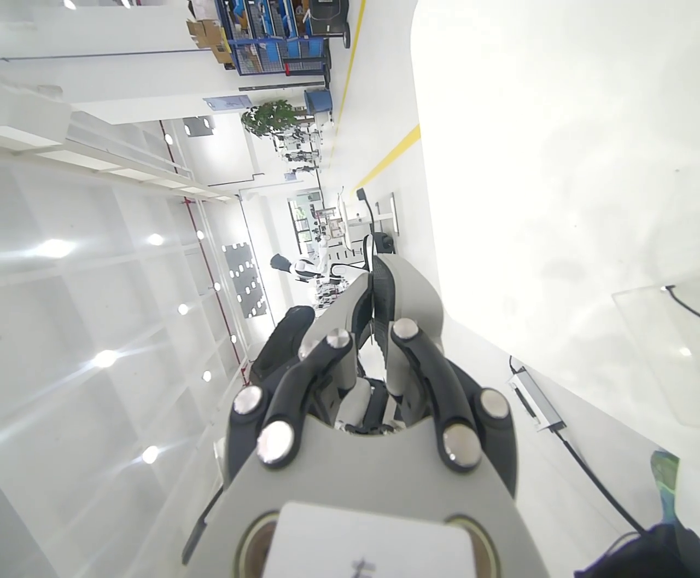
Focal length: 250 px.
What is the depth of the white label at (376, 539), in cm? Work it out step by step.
Actual span ≈ 3.4 cm
Edges: (273, 539), (470, 539)
Span in pixels = 470 − 273 = 197 px
Distance = focal length × actual span / span in pixels = 250 × 3.4 / 197 = 4.3 cm
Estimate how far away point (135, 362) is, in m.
3.964
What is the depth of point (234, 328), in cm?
651.2
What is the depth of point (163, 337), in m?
4.564
